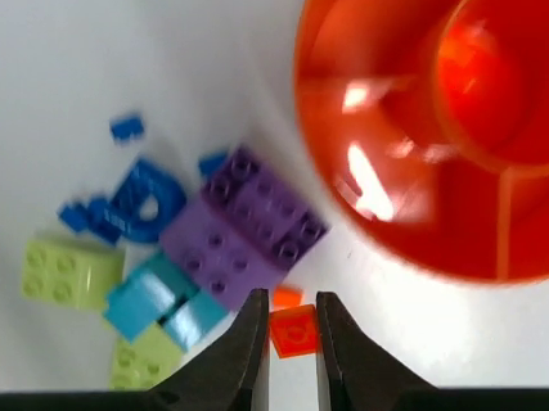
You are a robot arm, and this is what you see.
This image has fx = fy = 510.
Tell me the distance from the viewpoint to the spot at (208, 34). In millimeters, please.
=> 267 millimeters.
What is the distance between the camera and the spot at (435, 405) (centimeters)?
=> 3 centimeters.
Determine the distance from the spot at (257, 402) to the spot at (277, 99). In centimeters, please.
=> 21 centimeters.
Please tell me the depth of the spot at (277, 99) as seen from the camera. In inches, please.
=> 11 inches.
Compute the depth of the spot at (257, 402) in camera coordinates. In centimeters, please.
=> 8 centimeters.
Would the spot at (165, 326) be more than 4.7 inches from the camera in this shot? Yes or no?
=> Yes.
